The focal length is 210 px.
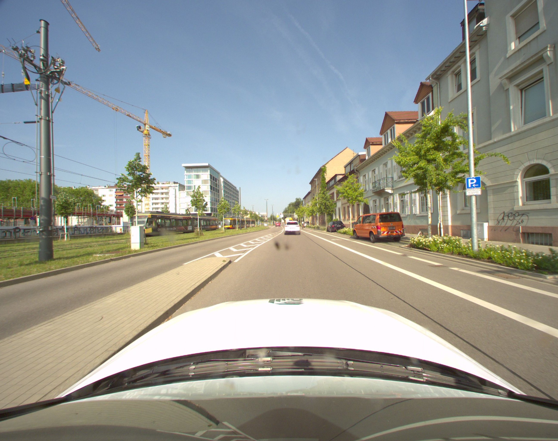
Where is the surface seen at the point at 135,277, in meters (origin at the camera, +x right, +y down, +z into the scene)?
(-4.24, 1.66, 6.01)

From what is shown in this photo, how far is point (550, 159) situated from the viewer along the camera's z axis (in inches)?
335

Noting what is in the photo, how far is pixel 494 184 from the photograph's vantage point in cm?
1076

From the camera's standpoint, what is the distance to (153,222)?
28281mm

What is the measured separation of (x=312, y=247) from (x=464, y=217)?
31.1ft

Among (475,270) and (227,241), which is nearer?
(475,270)

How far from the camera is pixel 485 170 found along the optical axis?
11.2m

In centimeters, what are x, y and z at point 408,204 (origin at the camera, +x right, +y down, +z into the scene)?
(1081, -127, 1794)

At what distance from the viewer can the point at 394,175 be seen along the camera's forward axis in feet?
66.0

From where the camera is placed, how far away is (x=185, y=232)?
36.5m

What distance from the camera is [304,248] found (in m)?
12.4

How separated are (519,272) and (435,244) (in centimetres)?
371

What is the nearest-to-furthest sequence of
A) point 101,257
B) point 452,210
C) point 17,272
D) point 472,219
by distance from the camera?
point 17,272 < point 101,257 < point 472,219 < point 452,210

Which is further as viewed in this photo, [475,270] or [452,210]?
[452,210]

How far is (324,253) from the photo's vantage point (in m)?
10.3

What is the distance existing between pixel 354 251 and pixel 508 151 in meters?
8.68

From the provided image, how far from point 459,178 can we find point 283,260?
985cm

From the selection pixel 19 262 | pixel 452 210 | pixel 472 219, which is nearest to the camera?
pixel 19 262

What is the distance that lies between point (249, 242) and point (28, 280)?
12254 millimetres

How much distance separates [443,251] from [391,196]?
13.3 m

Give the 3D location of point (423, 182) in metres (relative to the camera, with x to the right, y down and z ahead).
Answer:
(6.48, -1.68, 9.64)

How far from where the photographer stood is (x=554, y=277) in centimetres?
509
